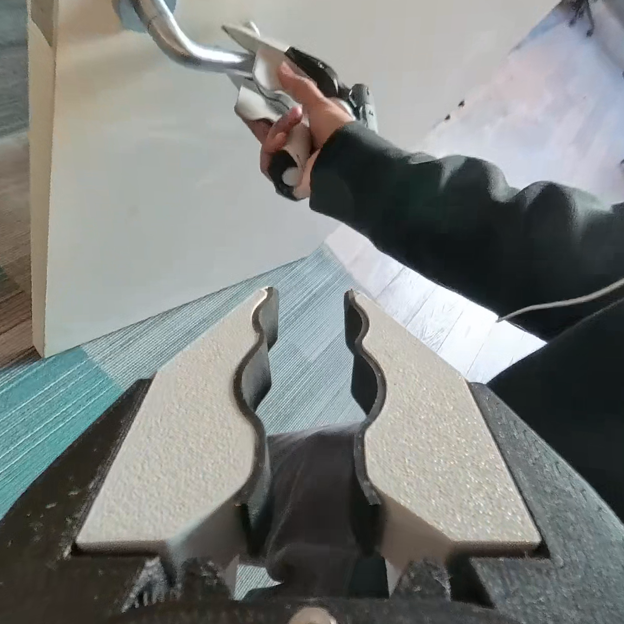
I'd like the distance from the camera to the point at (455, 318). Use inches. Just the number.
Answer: 75
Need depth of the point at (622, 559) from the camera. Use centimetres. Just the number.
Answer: 6
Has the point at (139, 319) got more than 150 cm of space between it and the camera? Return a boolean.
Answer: false
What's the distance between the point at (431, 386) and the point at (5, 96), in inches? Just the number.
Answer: 64
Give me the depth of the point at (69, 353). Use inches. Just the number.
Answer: 43
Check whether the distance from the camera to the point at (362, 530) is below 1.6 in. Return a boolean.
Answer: false
